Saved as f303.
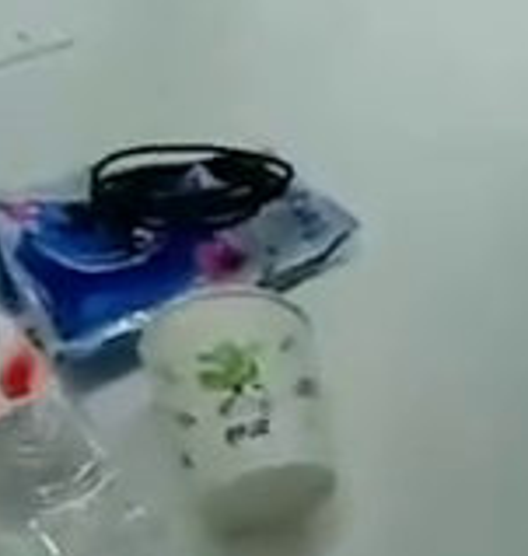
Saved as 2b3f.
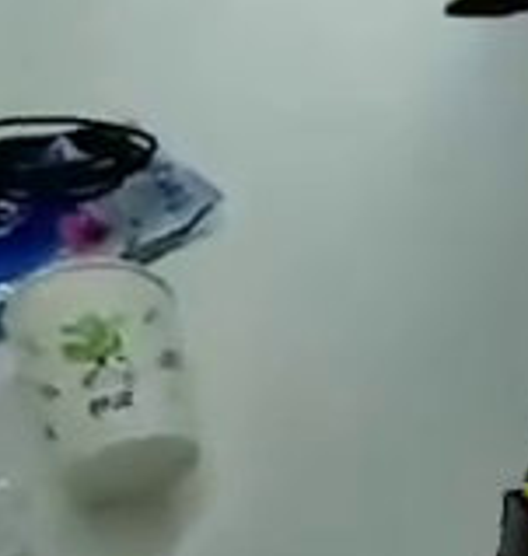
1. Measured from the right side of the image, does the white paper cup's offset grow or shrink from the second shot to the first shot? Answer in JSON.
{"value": "shrink"}
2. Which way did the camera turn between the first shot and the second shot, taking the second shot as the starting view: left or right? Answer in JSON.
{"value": "left"}
